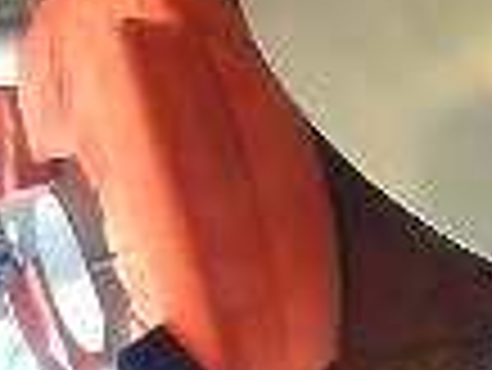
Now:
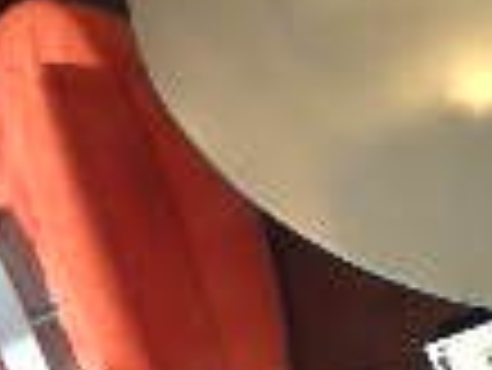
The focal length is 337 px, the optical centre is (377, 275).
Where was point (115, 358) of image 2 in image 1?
[175, 309]
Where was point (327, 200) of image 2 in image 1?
[428, 173]
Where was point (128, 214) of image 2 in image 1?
[202, 171]
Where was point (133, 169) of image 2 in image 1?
[208, 127]
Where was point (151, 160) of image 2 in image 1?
[226, 120]
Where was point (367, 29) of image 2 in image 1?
[484, 9]
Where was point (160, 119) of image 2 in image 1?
[236, 81]
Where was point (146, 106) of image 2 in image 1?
[227, 69]
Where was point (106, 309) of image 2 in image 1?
[172, 261]
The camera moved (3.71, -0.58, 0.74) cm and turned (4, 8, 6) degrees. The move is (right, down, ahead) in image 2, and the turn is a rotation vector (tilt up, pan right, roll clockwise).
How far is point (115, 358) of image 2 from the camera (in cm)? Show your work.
Match in image 1: (175, 309)
Lens distortion: too large to triangulate
Depth by eye ≈ 59.7 cm
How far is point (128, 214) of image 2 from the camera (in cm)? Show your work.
Match in image 1: (202, 171)
Lens distortion: too large to triangulate
Depth by eye ≈ 59.5 cm
